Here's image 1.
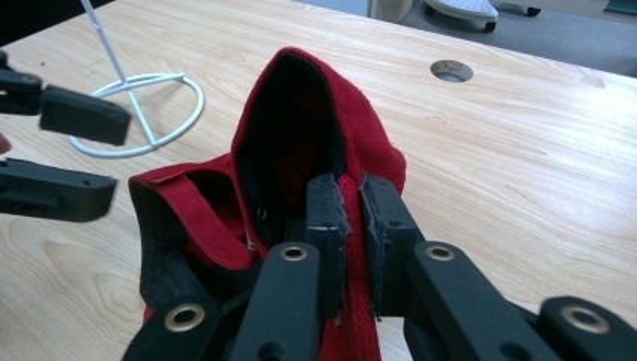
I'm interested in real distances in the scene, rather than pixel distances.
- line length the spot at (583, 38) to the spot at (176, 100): 76.2 inches.
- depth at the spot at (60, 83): 15.2 inches.
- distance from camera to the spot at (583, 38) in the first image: 60.6 inches.
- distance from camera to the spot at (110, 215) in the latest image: 10.2 inches.
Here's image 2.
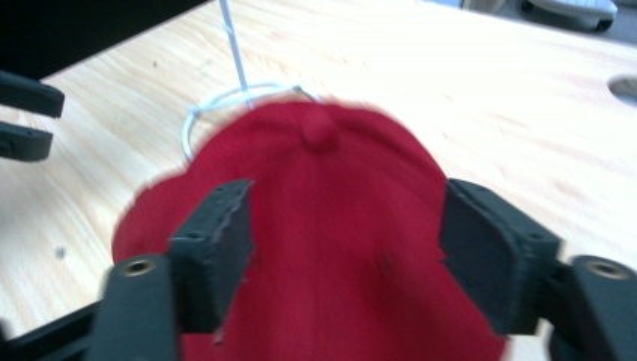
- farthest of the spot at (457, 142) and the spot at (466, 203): The spot at (457, 142).
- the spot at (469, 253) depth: 3.3 inches.
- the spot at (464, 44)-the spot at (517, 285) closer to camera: The spot at (517, 285).
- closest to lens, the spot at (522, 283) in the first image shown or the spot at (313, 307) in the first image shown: The spot at (313, 307) in the first image shown.
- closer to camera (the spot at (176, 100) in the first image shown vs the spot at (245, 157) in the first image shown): The spot at (245, 157) in the first image shown.
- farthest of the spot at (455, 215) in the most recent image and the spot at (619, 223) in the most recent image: The spot at (619, 223) in the most recent image.
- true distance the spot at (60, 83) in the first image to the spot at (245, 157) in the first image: 14.9 inches.
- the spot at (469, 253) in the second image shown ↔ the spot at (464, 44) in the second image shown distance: 14.4 inches.
